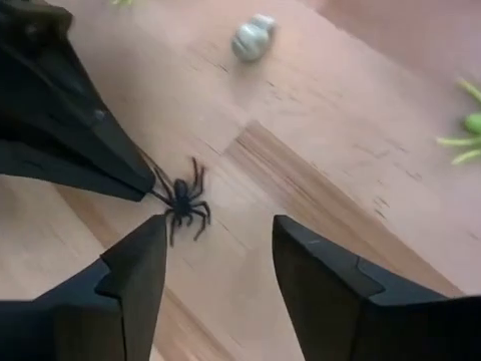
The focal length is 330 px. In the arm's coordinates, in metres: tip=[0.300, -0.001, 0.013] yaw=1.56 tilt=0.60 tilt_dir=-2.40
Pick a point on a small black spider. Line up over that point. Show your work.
Small black spider: at (184, 205)
Going straight down, the gripper lands at: (242, 228)
Offset right in the picture ≈ -0.024 m
Offset up in the picture ≈ 0.009 m
Picture right, in the arm's axes = (cos(yaw), sin(yaw)) = (cos(1.56), sin(1.56)) = (0.011, 1.000)
Picture up, in the arm's axes = (-sin(yaw), cos(yaw)) = (-1.000, 0.011)
Move = offset right · picture right + offset up · picture up = -0.024 · (0.011, 1.000) + 0.009 · (-1.000, 0.011) = (-0.009, -0.024) m
Goal = tip + move = (0.300, -0.001) + (-0.009, -0.024) = (0.291, -0.025) m
Length of the move = √((-0.009)² + (-0.024)²) = 0.026 m
Lined up already (within 0.02 m)? 0.026 ≥ 0.02, so no
